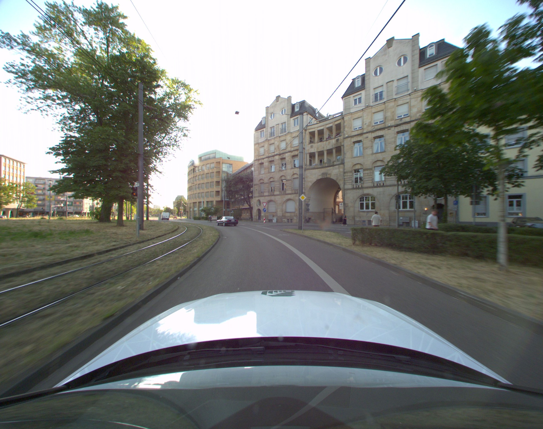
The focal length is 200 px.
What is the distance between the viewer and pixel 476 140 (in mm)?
4897

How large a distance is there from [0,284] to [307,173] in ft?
116

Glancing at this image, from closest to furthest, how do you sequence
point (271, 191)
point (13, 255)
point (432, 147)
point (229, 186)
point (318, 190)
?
point (432, 147), point (13, 255), point (318, 190), point (271, 191), point (229, 186)

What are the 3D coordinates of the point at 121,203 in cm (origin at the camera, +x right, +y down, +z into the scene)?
(-1312, -84, 1730)

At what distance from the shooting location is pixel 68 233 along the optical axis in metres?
11.9

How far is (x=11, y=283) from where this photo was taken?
4.46 meters

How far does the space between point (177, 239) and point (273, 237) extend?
20.0 ft

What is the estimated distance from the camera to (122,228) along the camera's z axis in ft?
53.4

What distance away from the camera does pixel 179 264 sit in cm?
597

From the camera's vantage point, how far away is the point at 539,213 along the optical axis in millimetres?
19503

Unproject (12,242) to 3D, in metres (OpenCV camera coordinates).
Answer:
(-10.78, 1.17, 8.34)

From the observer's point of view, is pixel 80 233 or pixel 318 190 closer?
pixel 80 233

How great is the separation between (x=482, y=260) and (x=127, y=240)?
14111 mm

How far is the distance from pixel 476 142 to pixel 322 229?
1744 centimetres

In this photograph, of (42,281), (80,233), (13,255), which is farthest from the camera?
(80,233)

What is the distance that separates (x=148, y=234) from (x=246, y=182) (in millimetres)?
33105

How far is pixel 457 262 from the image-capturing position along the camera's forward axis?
5549 millimetres

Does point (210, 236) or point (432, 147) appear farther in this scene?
point (210, 236)

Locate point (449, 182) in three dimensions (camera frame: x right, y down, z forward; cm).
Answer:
(998, -176, 1167)

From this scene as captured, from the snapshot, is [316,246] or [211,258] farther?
[316,246]

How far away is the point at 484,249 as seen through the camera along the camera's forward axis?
5807 mm

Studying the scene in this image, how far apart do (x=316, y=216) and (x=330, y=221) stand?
5985 mm

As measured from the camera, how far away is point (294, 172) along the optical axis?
3816 centimetres
